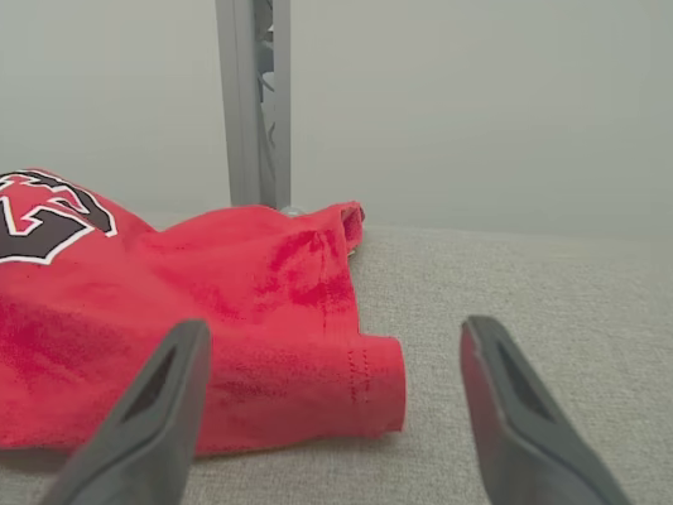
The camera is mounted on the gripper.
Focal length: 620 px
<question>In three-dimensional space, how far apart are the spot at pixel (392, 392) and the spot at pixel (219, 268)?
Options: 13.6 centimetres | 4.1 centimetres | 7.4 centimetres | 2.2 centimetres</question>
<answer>13.6 centimetres</answer>
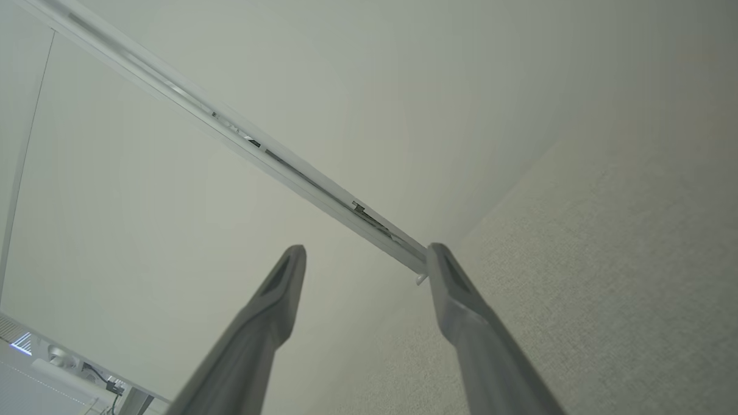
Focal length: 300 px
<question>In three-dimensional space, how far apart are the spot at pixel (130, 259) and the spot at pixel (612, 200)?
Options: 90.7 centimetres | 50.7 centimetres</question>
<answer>90.7 centimetres</answer>
